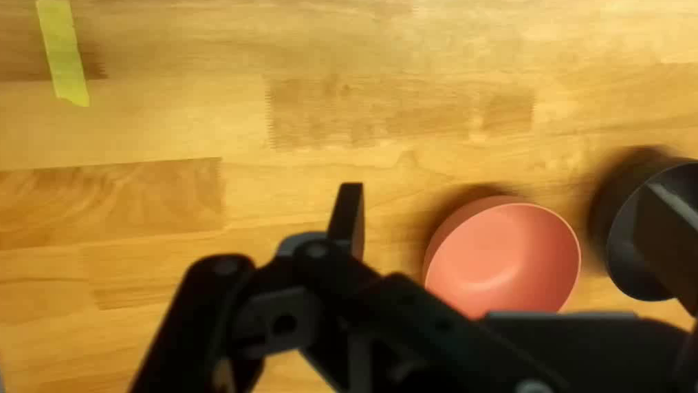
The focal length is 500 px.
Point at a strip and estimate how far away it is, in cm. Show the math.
Pixel: (64, 52)
Edge pixels: (46, 56), (78, 49)
Size in pixels = √((78 − 46)² + (56 − 49)²) = 33 px
Actual size ≈ 2.6 cm
Distance from the camera = focal length × actual size / size in pixels = 500 × 2.6 / 33 = 39.4 cm
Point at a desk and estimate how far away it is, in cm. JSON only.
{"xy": [402, 43], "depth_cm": 48.0}
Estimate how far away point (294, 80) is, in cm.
46.8
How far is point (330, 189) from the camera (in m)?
0.509
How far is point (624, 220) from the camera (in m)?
0.592
